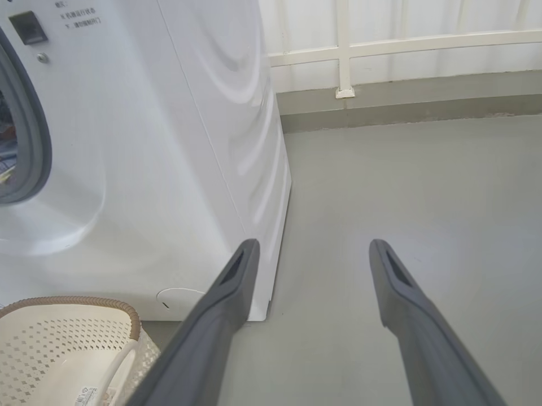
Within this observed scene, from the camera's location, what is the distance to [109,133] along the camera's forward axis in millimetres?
245

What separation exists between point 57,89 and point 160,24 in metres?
0.108

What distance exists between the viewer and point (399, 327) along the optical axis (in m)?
0.071

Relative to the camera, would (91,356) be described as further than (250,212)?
Yes

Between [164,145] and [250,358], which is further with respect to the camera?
[250,358]

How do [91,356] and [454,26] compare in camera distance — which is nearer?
[91,356]

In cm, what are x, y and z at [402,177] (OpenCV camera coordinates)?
(34.1, -6.5, 69.4)

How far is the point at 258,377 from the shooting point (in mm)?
407

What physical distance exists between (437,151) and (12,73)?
85.8 centimetres

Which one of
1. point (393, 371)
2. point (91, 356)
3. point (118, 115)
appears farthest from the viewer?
point (91, 356)

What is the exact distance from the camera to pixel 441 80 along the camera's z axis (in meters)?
0.960

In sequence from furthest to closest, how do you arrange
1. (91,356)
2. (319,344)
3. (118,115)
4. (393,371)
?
(91,356)
(319,344)
(393,371)
(118,115)

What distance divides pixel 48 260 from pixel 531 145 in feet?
3.561

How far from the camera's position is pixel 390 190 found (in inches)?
26.15

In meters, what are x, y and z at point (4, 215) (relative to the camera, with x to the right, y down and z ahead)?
(-0.338, 0.015, 0.378)

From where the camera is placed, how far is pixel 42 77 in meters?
0.241

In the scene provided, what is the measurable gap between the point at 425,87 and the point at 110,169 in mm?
1045

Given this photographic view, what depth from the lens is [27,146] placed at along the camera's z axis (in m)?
0.291

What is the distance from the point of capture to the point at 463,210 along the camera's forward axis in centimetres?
56.1

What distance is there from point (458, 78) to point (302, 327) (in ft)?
3.450

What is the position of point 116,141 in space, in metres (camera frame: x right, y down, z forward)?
(-0.130, -0.052, 0.249)

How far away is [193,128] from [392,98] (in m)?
0.874

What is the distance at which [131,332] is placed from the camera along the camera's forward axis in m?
0.359
